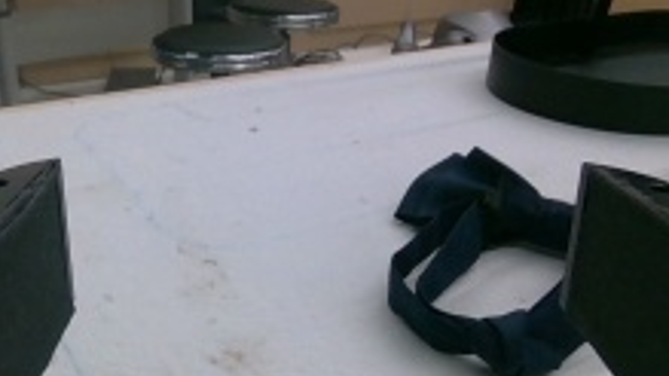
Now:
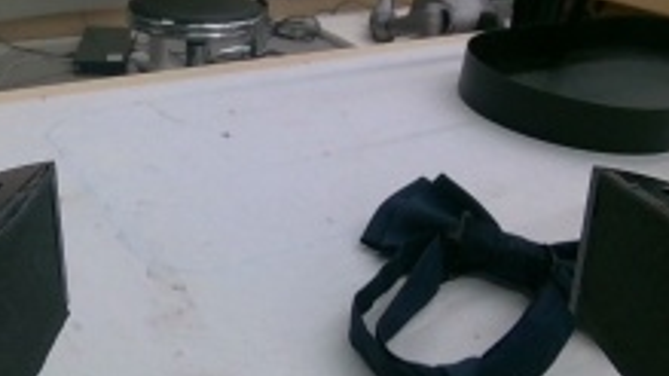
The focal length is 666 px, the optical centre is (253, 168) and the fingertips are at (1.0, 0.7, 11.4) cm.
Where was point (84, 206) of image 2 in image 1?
[112, 193]
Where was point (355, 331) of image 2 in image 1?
[395, 295]
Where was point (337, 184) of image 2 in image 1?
[368, 169]
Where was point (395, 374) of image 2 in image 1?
[439, 330]
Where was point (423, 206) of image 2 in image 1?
[457, 178]
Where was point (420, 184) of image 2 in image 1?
[453, 160]
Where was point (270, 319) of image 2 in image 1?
[305, 288]
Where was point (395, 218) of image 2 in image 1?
[429, 191]
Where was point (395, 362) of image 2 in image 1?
[440, 316]
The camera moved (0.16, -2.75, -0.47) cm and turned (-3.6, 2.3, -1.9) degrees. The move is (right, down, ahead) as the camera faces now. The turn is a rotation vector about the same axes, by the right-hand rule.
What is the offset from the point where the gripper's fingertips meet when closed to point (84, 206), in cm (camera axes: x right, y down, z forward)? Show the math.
Match in image 1: (112, 193)
Lens distortion: small
Without the rotation = (112, 193) rotated by (3.6, -2.3, 1.9) degrees = (84, 146)
Parallax in y = 146 − 206 = -60 px
Pixels from centre = 146 − 168 = -22 px
Depth = (focal length × move down − pixels from centre × move ahead) / parallax = (666 × (-2.75) − (-22) × (-0.47)) / (-60) = (-1831.5 − 10.34) / (-60) = -1841.84 / (-60) = 30.7 cm
Right of the camera = (x − centre x) × depth / focal length = (84 − 253) × 30.7 / 666 = -7.8 cm
Down from the camera = (y − centre y) × depth / focal length = (206 − 168) × 30.7 / 666 = 1.8 cm
Offset = (right, down, depth) − fingertips = (-7.8, 1.8, 30.7) − (1.0, 0.7, 11.4) = (-8.8, 1.1, 19.3) cm
Between the fingers? no
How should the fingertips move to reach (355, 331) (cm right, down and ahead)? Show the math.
Match in image 1: (395, 295)
Lens distortion: small
Without the rotation = (395, 295) rotated by (3.6, -2.3, 1.9) degrees = (362, 255)
Parallax in y = 255 − 331 = -76 px
Pixels from centre = 255 − 168 = 87 px
Depth = (focal length × move down − pixels from centre × move ahead) / parallax = (666 × (-2.75) − 87 × (-0.47)) / (-76) = (-1831.5 − (-40.89)) / (-76) = -1790.61 / (-76) = 23.6 cm
Right of the camera = (x − centre x) × depth / focal length = (355 − 253) × 23.6 / 666 = 3.6 cm
Down from the camera = (y − centre y) × depth / focal length = (331 − 168) × 23.6 / 666 = 5.8 cm
Offset = (right, down, depth) − fingertips = (3.6, 5.8, 23.6) − (1.0, 0.7, 11.4) = (2.6, 5.1, 12.2) cm
Between the fingers? no
